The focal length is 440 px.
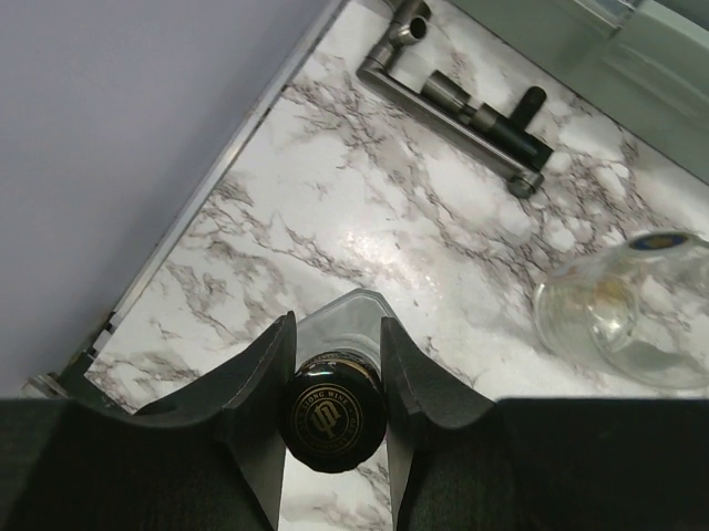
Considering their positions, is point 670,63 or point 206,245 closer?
point 670,63

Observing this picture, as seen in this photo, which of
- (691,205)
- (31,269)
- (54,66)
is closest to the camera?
(54,66)

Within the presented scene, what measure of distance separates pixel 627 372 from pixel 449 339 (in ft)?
0.502

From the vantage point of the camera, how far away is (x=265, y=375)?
10.0 cm

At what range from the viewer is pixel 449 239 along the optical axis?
1.283ft

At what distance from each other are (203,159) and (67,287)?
0.554 feet

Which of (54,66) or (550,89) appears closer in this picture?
(54,66)

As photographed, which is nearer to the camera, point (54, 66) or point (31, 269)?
point (54, 66)

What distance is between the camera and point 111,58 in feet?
0.932

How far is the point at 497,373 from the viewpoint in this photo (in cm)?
37.6

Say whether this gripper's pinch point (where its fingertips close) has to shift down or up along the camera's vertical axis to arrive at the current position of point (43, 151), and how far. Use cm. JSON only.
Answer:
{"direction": "up", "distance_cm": 9.8}

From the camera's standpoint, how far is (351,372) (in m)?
0.110

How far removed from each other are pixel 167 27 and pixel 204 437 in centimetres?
33.8

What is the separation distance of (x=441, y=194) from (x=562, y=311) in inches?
5.97

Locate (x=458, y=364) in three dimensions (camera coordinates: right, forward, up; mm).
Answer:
(88, 380, -82)

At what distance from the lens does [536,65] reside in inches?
15.62

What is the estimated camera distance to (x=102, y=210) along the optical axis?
35.6cm

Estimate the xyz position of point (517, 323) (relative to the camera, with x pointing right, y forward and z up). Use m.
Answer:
(0.140, 0.379, -0.046)

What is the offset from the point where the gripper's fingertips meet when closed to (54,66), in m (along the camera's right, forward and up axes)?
(-0.174, 0.107, 0.141)

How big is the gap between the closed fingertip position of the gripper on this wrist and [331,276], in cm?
25.0

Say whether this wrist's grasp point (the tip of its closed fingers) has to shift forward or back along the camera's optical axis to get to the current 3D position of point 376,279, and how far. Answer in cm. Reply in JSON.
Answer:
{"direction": "forward", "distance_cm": 24.5}

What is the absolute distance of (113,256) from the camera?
1.315ft

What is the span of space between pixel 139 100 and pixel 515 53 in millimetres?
329

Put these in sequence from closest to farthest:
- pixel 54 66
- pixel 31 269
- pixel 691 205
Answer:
1. pixel 54 66
2. pixel 31 269
3. pixel 691 205

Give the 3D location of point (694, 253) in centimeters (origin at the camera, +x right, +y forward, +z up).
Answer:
(16.9, 21.5, 0.9)

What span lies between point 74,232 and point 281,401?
0.313m

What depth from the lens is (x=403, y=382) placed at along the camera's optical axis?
9.0cm
